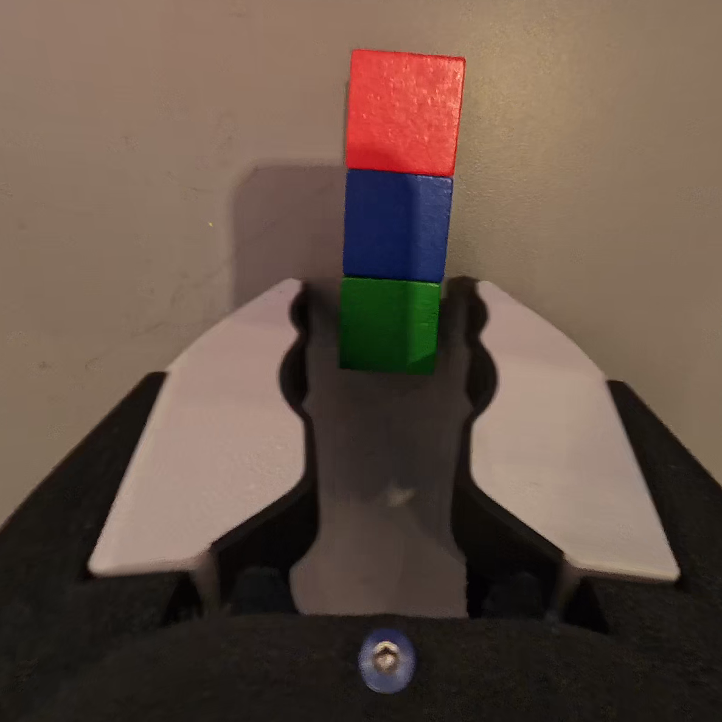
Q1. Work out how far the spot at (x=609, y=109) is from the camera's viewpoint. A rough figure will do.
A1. about 12 centimeters

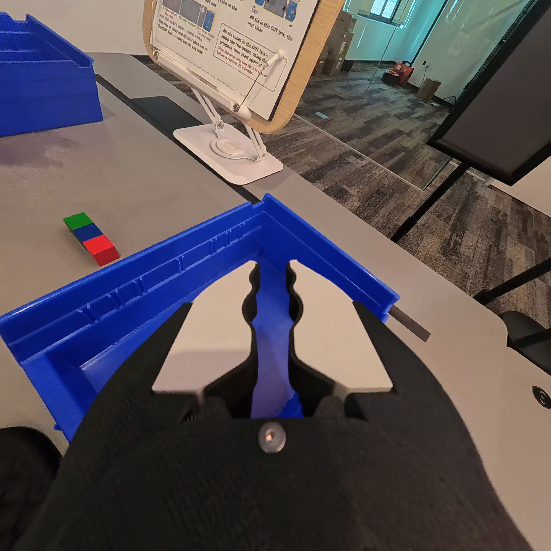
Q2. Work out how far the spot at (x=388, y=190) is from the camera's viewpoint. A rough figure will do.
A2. about 218 centimeters

